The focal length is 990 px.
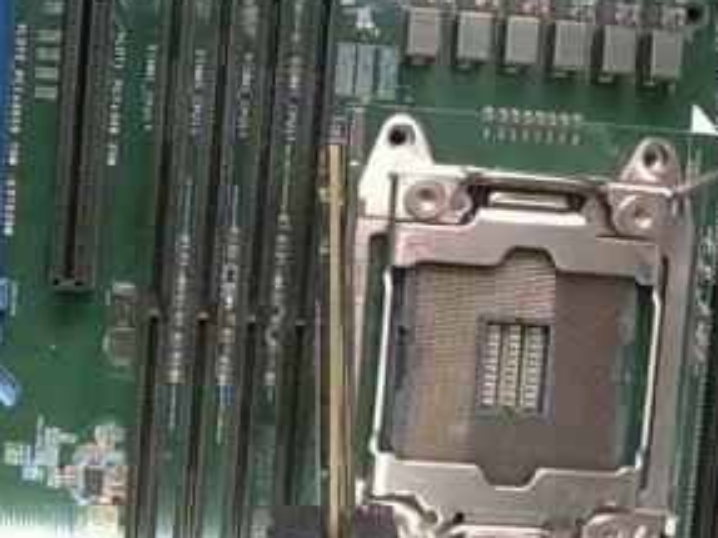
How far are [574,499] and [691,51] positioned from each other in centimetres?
10.1

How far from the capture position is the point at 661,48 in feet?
0.696

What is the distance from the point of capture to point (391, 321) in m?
0.213

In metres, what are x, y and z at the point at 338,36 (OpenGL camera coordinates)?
(-0.004, 0.049, -0.208)

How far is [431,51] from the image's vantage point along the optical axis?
0.205 meters

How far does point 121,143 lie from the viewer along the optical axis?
20.4 centimetres

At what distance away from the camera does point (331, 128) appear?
210 millimetres

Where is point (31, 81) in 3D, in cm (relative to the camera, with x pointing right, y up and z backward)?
(-6.9, 3.9, -20.0)

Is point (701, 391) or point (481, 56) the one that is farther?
point (701, 391)

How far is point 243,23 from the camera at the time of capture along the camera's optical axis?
20.4cm

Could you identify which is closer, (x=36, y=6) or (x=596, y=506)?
(x=36, y=6)

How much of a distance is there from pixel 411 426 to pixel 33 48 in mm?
113

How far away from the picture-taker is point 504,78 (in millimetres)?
214

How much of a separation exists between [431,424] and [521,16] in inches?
3.53

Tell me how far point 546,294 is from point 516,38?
5.5cm

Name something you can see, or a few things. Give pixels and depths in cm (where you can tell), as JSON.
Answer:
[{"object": "empty processor socket", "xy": [514, 351], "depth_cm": 21.9}, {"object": "ram", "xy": [338, 376]}]

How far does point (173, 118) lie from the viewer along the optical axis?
0.667ft
